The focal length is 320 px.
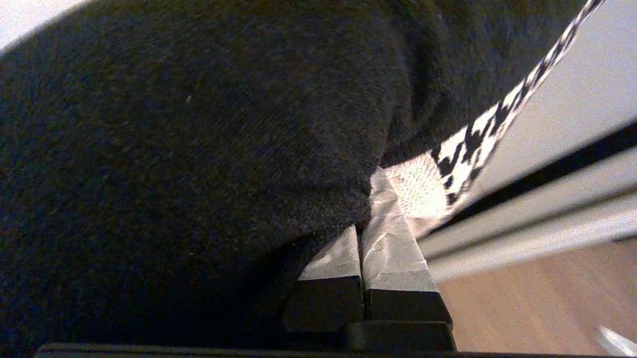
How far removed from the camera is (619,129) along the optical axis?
0.385m

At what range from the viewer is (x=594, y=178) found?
1.345 feet

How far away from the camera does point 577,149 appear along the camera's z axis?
1.410 ft

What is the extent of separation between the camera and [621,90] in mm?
375

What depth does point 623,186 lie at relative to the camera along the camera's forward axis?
0.379 meters

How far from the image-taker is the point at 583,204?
421mm

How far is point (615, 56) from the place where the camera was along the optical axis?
14.54 inches

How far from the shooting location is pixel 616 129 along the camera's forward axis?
387 millimetres
